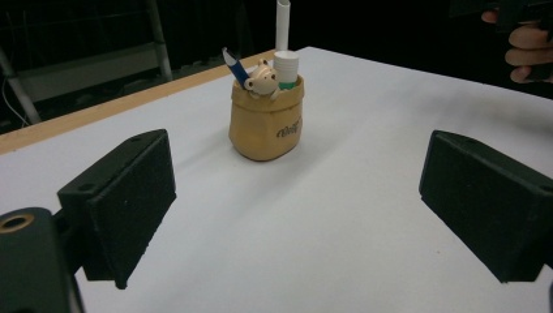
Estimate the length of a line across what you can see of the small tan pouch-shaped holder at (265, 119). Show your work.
Actual span: about 7.7 cm
Edge pixels: (231, 118), (301, 118)
Span in the image = 301 - 231 = 70 px
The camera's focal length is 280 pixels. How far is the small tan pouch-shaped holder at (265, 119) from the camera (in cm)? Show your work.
Depth = focal length * actual span / span in the image = 280 * 7.7 / 70 = 30.8 cm
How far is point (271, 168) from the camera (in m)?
0.304
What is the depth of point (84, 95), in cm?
186.0
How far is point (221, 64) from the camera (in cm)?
244.7
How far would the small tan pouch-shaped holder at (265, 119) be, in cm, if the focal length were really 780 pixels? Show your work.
Depth = focal length * actual span / span in the image = 780 * 7.7 / 70 = 85.8 cm
